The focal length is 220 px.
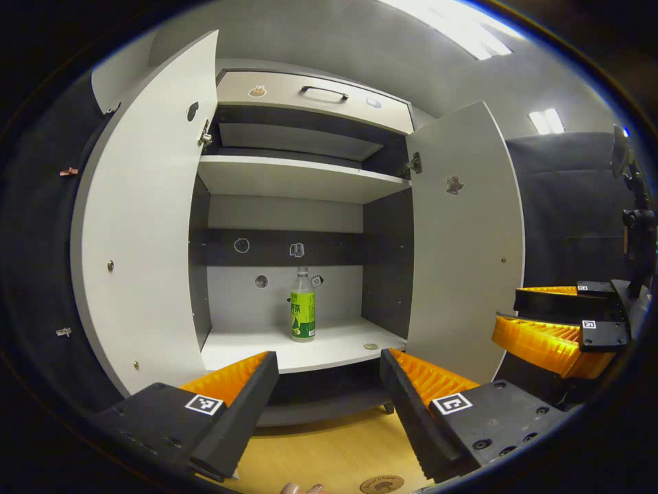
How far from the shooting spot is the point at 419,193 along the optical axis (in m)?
0.47

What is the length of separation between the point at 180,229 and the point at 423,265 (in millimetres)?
487

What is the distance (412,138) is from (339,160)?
313 mm

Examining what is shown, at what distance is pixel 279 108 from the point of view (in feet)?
1.28

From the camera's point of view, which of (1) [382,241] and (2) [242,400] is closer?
(2) [242,400]

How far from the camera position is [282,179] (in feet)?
1.61

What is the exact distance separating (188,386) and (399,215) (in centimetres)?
58.2

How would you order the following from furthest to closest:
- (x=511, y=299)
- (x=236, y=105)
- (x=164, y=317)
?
1. (x=236, y=105)
2. (x=511, y=299)
3. (x=164, y=317)

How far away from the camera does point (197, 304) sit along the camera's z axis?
1.438 ft

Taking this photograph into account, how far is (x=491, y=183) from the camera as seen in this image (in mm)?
286

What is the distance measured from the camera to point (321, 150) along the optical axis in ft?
2.14

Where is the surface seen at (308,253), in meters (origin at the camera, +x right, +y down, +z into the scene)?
(-0.066, 0.023, 0.684)

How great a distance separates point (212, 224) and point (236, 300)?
0.27 m

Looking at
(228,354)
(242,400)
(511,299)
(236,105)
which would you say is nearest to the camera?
(242,400)

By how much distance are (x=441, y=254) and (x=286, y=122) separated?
0.50m

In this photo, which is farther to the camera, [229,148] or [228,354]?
[229,148]

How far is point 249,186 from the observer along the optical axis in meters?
0.54

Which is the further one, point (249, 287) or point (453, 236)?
point (249, 287)

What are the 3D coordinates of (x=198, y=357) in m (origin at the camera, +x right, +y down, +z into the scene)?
(-0.250, 0.239, 0.313)

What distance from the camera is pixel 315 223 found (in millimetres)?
696

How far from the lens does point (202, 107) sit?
253mm

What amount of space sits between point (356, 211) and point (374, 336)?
0.47 metres

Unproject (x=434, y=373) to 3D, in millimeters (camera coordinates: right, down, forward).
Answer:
(64, 86, 99)
